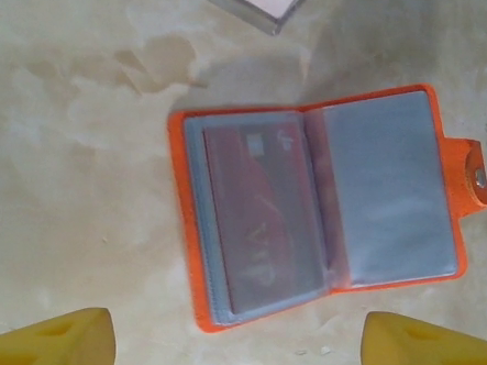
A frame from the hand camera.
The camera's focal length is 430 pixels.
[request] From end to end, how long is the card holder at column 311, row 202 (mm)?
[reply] My estimate is 147 millimeters.
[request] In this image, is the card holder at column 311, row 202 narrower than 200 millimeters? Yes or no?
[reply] yes
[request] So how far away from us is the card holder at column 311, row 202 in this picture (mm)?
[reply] I'd say 221 millimeters.
